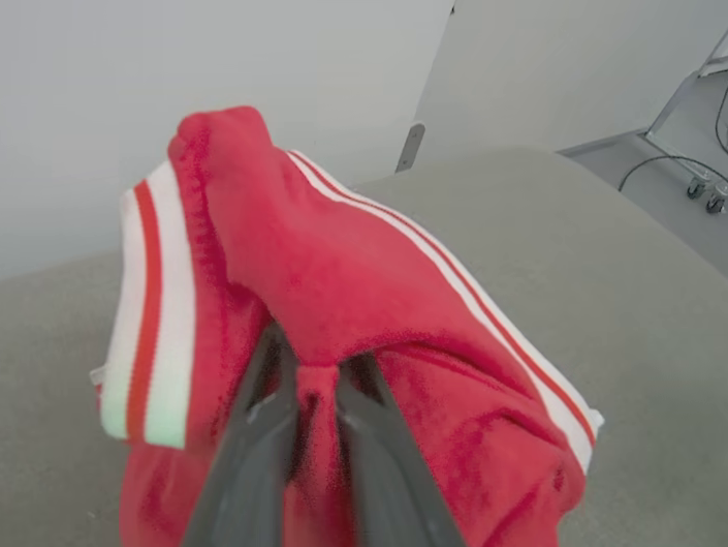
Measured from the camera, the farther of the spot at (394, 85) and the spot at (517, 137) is the spot at (517, 137).
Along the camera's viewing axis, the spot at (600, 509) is 35.1 centimeters out.
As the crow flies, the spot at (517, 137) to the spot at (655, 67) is 48.0 centimeters.
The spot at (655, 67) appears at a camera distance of 127.9 centimeters.
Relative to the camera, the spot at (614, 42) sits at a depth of 106.7 centimeters.
